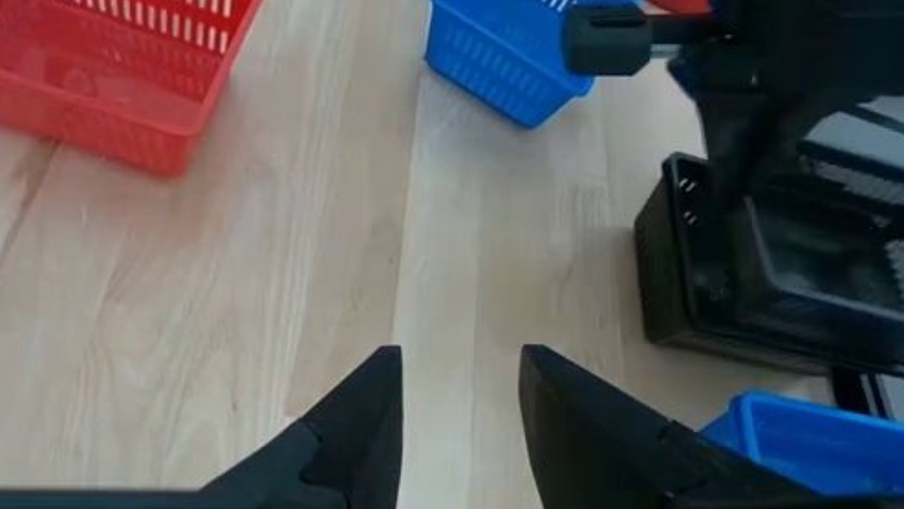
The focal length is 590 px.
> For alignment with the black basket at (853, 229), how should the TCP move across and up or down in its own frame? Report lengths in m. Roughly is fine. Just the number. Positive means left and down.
[-0.28, 0.05]
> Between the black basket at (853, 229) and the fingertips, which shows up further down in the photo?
the fingertips
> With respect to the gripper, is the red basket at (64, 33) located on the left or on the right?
left
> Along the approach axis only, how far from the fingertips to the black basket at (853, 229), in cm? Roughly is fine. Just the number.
27
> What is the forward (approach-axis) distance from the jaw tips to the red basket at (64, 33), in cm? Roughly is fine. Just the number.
26
